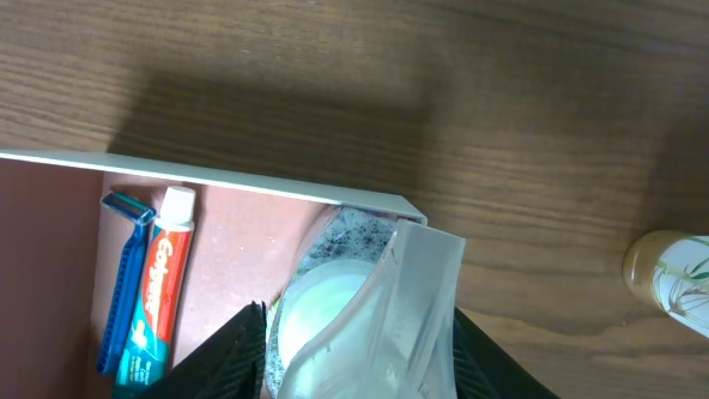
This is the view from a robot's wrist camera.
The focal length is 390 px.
(1) Quick one: depth of the point at x=288, y=83?
(1) 5.6 centimetres (2) 23.5 centimetres (3) 11.5 centimetres
Solution: (2) 23.5 centimetres
(2) If you stretched a string from the point at x=643, y=372 straight to the point at x=288, y=83, how long would it be?
(1) 19.1 centimetres (2) 8.5 centimetres (3) 12.8 centimetres (4) 28.7 centimetres
Solution: (4) 28.7 centimetres
(3) Quick check: how far is the point at x=235, y=223 from the point at x=537, y=378?
(1) 13.6 centimetres (2) 34.0 centimetres (3) 53.7 centimetres (4) 21.5 centimetres
Solution: (4) 21.5 centimetres
(4) How much is the distance from the point at x=73, y=366 to the point at x=58, y=351?
(1) 4.3 centimetres (2) 2.1 centimetres
Solution: (2) 2.1 centimetres
(5) What is the distance between the camera and the point at x=537, y=378?
(1) 15.5 centimetres (2) 25.0 centimetres
Solution: (2) 25.0 centimetres
(6) Estimate how far from the lens the point at x=58, y=351 is.
(1) 22.0 centimetres (2) 5.0 centimetres (3) 10.5 centimetres
Solution: (1) 22.0 centimetres
(7) What's the depth to the point at x=643, y=372?
(1) 24.8 centimetres (2) 16.1 centimetres
Solution: (1) 24.8 centimetres
(8) i need the depth for the point at x=533, y=120
(1) 23.5 centimetres (2) 5.6 centimetres (3) 48.1 centimetres (4) 11.5 centimetres
Solution: (1) 23.5 centimetres
